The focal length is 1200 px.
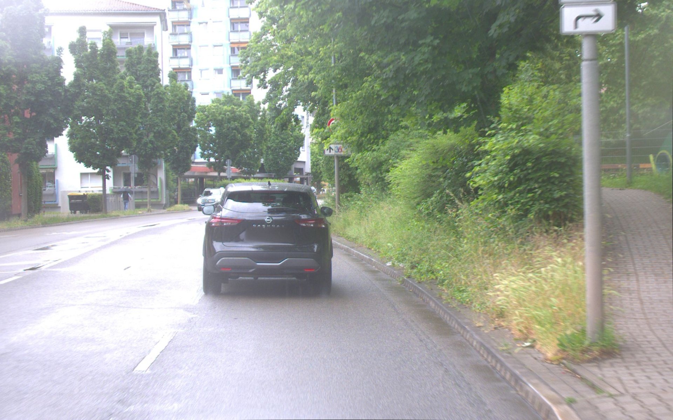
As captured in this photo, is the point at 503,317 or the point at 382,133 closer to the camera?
the point at 503,317

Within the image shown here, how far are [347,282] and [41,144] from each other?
123 ft

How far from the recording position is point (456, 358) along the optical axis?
10725mm

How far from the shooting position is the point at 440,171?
2131 cm

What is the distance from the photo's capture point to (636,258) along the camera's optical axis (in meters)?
14.4

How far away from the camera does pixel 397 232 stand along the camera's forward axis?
2513 centimetres

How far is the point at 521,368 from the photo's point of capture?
958 cm

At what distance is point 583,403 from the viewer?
777 cm

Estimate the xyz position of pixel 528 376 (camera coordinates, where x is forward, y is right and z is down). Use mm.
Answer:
(9080, 1470, 1281)

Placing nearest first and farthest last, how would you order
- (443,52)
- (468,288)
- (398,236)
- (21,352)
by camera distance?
(21,352) → (468,288) → (443,52) → (398,236)

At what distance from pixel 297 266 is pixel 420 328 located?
315cm

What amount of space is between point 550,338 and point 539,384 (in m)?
1.43

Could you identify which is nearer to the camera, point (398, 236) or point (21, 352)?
point (21, 352)

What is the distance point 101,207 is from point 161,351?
66583 millimetres

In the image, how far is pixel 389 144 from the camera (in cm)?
3527

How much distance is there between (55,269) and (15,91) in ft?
85.1

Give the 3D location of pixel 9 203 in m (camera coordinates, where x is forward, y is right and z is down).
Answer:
(57.76, -15.59, -0.11)

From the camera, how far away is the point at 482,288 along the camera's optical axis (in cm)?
1451

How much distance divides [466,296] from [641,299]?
10.4 ft

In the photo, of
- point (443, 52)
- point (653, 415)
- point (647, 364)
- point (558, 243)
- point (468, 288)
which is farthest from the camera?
point (443, 52)

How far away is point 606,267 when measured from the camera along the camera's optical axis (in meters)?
12.5

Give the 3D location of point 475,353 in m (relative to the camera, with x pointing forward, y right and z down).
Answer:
(11.03, 1.30, 1.35)

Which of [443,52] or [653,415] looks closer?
[653,415]
